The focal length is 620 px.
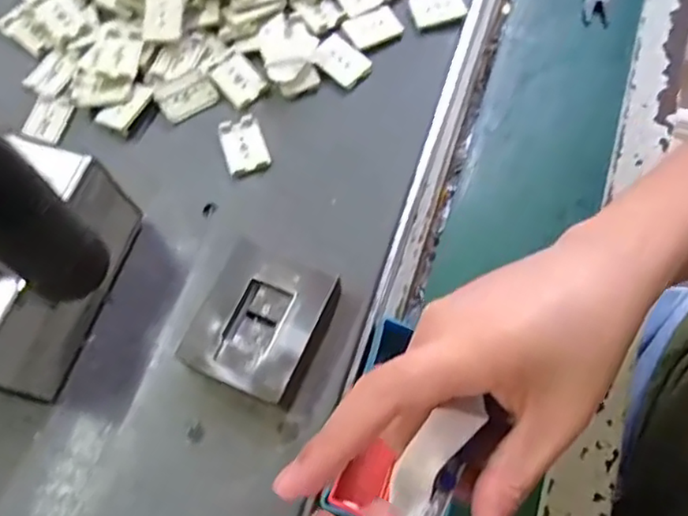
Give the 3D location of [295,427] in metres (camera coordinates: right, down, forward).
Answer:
(-0.027, 0.096, 0.355)

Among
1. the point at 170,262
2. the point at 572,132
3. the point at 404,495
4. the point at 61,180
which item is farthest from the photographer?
the point at 572,132

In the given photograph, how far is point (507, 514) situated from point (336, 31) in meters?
0.347

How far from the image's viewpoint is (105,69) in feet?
1.415

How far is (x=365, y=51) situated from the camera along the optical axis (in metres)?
0.438

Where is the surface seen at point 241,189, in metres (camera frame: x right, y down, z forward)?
(-0.066, -0.044, 0.407)

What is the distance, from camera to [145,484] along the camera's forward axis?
34.8 centimetres

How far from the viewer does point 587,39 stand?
1.587 feet

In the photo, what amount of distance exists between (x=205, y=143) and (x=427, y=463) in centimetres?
27.9

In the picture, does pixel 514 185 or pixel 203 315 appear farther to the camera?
pixel 514 185

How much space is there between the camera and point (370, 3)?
0.452m

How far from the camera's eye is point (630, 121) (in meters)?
0.450

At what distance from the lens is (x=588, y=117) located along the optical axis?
45.7 cm

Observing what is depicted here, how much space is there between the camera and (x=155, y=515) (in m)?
0.343

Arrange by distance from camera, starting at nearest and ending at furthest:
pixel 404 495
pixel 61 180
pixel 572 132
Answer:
pixel 404 495 < pixel 61 180 < pixel 572 132

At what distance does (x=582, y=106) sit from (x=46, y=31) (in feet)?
1.297

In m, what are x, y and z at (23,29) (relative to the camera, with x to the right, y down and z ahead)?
(-0.233, -0.166, 0.464)

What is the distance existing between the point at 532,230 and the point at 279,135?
0.186 meters

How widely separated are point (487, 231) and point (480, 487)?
0.773 feet

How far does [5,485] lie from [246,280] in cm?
17.6

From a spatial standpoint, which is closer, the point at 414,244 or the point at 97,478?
the point at 97,478

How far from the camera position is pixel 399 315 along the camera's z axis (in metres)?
0.407
